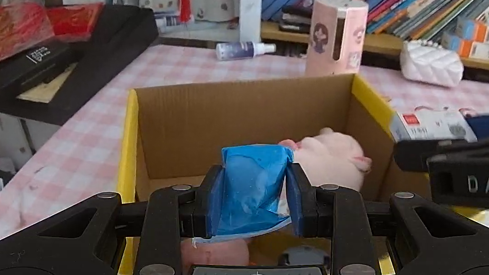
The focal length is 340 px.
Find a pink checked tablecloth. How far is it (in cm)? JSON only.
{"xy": [83, 140], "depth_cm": 41.4}
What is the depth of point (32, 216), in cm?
29.2
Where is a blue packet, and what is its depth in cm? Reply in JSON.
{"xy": [253, 186], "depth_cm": 12.9}
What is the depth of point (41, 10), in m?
0.677
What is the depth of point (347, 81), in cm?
36.4
